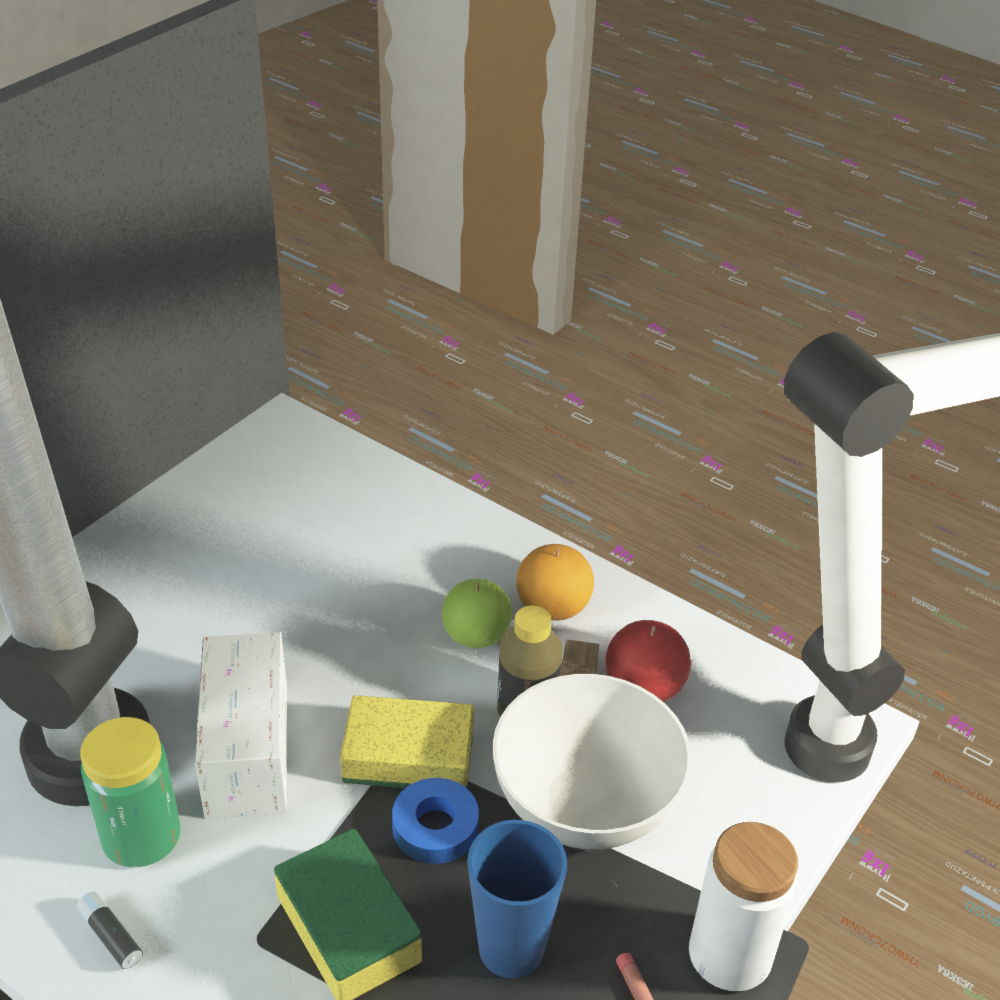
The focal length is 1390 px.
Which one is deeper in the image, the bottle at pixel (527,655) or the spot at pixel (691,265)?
the spot at pixel (691,265)
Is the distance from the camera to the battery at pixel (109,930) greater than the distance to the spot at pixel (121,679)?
no
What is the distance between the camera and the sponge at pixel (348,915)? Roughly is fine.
approx. 1017 mm
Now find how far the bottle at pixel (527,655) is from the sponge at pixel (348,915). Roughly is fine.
approx. 256 mm
